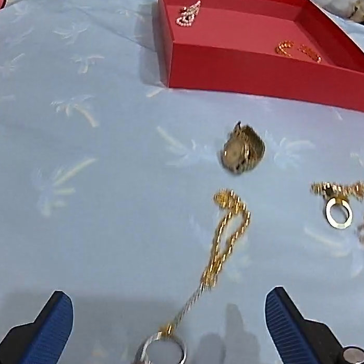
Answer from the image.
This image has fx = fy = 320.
Operator: Let me know the depth of the gold pendant @ 339,202.
Robot: about 0.203 m
Operator: I'm curious how wide the gold watch @ 242,152 is.
Robot: about 0.028 m
Operator: The gold watch @ 242,152 is how far from the camera?
Robot: about 0.203 m
